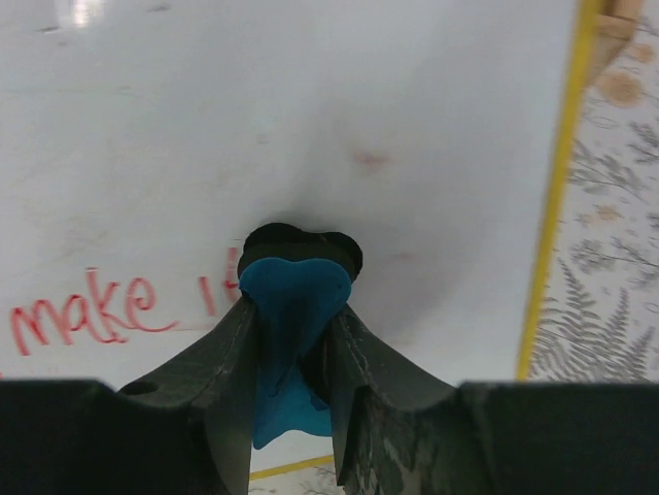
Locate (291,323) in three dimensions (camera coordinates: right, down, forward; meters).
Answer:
(-0.011, 0.021, 0.125)

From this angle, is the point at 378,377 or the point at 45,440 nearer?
the point at 45,440

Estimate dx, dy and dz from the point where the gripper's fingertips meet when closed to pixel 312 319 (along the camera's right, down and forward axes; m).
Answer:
(0.008, 0.001, -0.024)

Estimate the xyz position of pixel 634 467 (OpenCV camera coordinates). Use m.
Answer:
(0.021, 0.015, 0.032)

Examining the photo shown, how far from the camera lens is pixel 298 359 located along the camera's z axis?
12.8 cm

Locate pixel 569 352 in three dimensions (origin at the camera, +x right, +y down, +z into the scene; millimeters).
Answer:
(150, 66, 289)

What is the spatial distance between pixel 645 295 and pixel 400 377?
28.9 cm

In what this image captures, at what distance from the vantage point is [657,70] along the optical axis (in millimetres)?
349

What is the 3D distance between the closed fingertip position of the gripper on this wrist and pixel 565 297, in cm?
22.3

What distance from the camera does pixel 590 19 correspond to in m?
0.30

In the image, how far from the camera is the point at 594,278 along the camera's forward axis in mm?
303

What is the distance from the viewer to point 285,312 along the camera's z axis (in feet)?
0.41

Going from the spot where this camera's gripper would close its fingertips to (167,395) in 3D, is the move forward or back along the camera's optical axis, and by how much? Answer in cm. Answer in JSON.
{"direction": "back", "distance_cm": 7.9}

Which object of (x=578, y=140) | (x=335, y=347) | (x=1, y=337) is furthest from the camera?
(x=578, y=140)

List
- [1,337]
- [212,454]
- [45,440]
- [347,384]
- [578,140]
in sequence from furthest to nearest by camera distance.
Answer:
[578,140]
[1,337]
[347,384]
[212,454]
[45,440]

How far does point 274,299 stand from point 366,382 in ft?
0.16

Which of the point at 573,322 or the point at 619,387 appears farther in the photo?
the point at 573,322

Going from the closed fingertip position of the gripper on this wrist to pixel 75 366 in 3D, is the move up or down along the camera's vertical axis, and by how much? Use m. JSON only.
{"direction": "down", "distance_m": 0.022}

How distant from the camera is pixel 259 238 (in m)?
0.14

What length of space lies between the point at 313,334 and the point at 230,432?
48 millimetres

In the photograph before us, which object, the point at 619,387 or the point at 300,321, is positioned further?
the point at 300,321

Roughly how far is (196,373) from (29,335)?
93 mm

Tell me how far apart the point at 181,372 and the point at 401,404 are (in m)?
0.04

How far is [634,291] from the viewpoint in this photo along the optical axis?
0.30 m

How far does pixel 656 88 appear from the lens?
344mm

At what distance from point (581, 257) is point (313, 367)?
9.74 inches

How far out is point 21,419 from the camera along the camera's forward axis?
0.03 m
